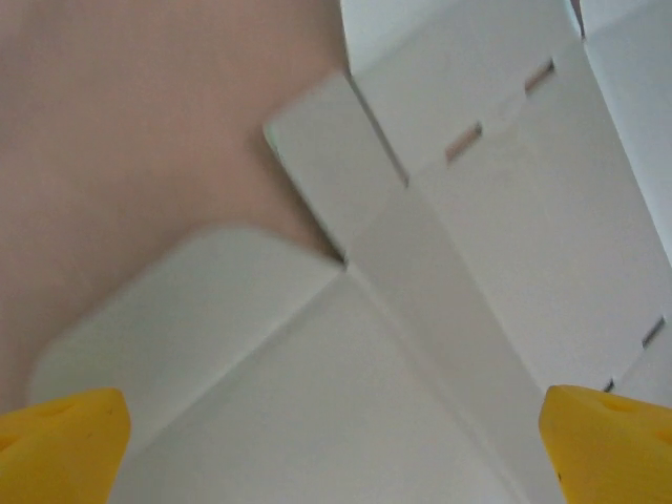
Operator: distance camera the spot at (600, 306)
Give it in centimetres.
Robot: 19.3 centimetres
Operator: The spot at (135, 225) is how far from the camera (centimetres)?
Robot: 11.4 centimetres
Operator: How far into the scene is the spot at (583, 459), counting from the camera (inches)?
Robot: 3.1 inches
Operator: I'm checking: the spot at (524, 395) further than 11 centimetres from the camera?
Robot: yes
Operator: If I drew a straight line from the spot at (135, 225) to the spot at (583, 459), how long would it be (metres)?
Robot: 0.119 metres
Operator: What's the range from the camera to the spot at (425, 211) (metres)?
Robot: 0.150 metres
